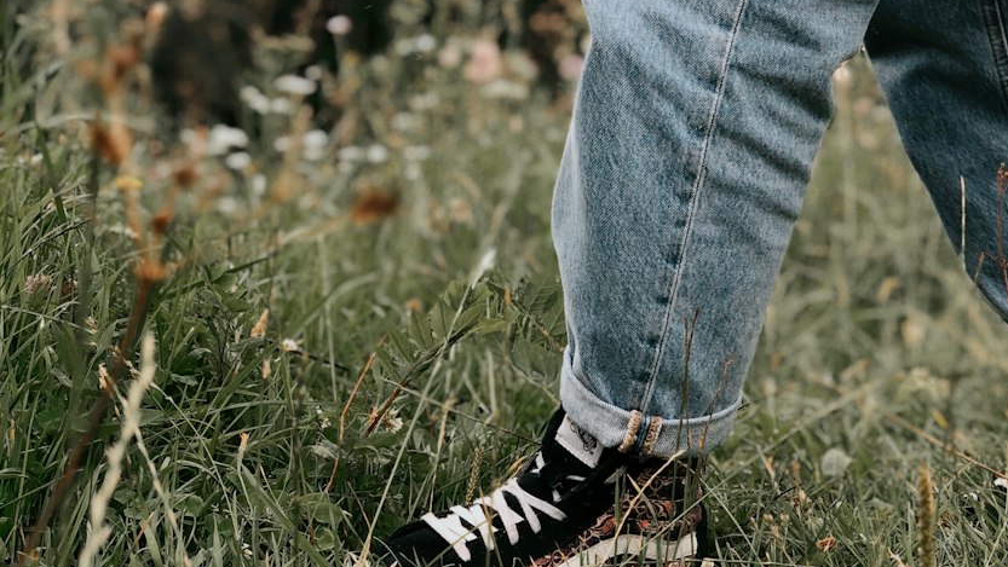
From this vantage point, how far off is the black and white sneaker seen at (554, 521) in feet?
around 5.9 ft
